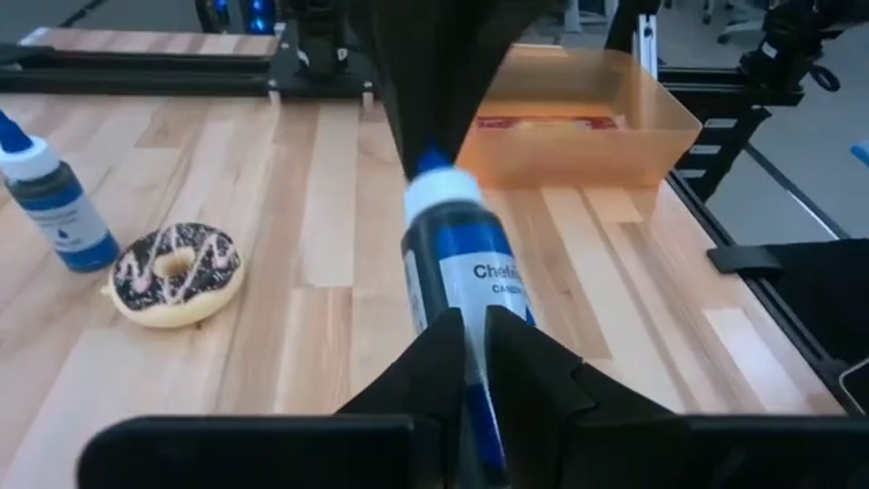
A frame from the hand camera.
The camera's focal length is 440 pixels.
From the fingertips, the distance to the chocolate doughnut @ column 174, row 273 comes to twenty-six centimetres.
